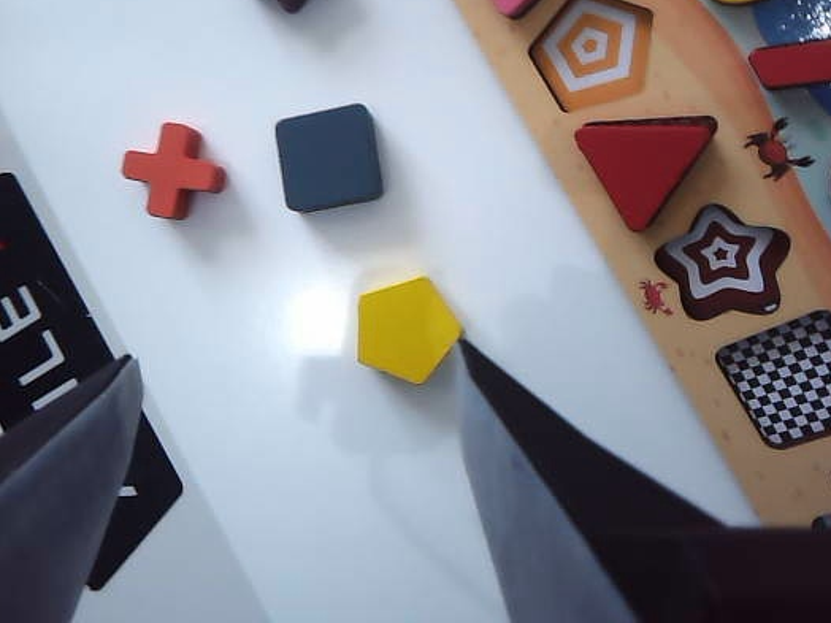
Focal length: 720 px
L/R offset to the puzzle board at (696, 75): Right by 11.1 cm.
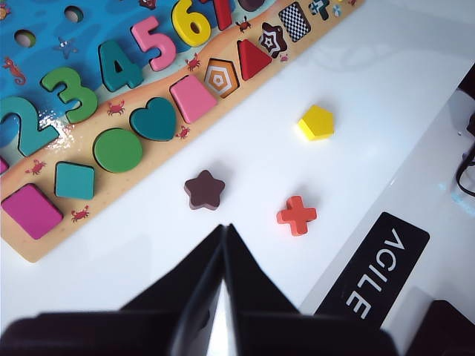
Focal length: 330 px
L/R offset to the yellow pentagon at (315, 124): Right by 6.8 cm.
